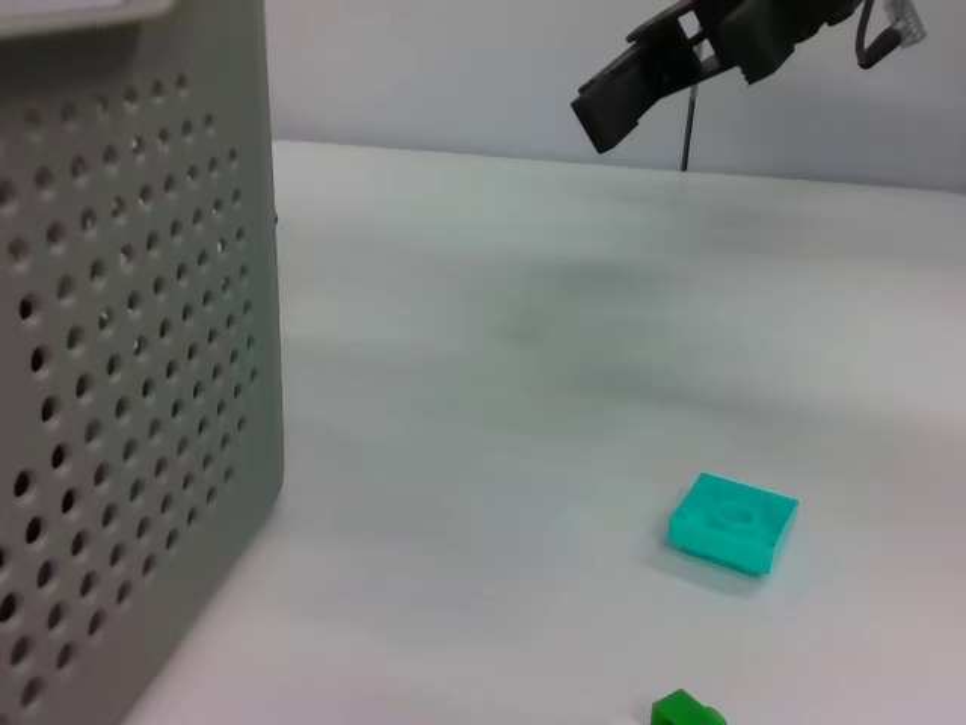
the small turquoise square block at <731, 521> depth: 28 centimetres
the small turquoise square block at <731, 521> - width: 3 centimetres
